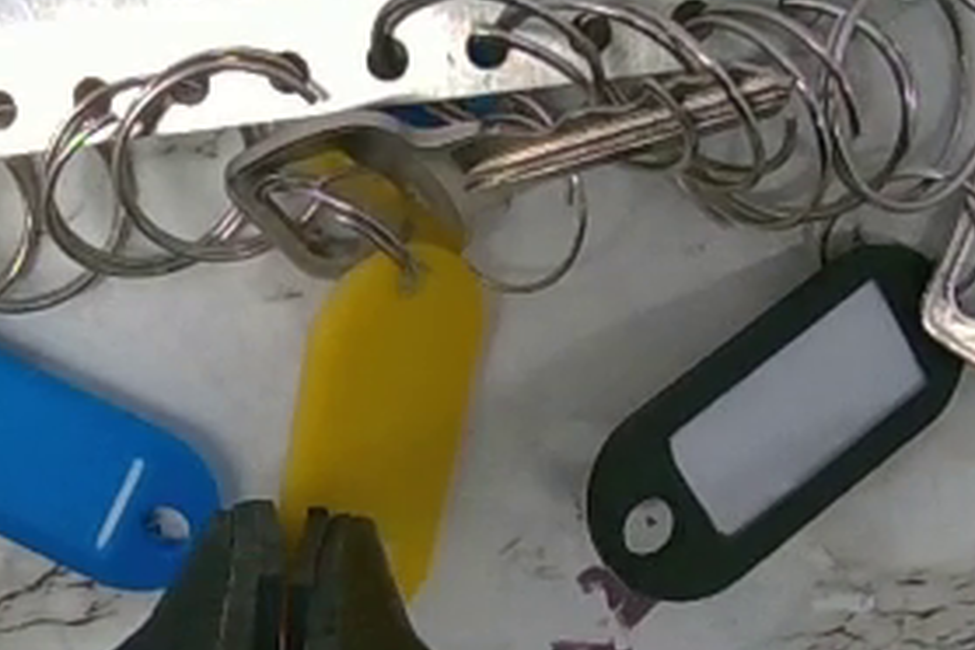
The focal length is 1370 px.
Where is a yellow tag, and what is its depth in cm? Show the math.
Location: (393, 358)
Edges: (301, 393), (464, 431)
Span in the image = √((464 - 301)² + (431 - 393)²) = 167 px
Actual span ≈ 1.9 cm
Depth = focal length × actual span / span in the image = 1370 × 1.9 / 167 = 15.6 cm
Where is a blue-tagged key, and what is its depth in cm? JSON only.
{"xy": [36, 459], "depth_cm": 15.7}
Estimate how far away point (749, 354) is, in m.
0.146
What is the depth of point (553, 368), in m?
0.154
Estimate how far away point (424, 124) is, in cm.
14.6
